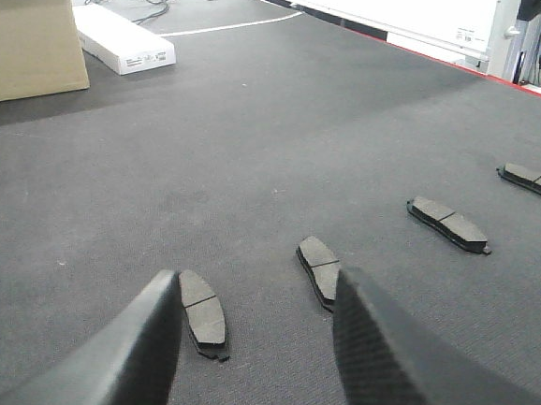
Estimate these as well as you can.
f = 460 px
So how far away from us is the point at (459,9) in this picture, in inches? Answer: 42.0 inches
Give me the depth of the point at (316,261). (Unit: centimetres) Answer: 49.6 centimetres
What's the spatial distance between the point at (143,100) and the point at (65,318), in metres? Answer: 0.560 metres
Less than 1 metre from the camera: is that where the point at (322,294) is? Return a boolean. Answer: true
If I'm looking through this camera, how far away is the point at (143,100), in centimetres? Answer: 90.8 centimetres
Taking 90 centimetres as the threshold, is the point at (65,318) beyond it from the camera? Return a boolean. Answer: false
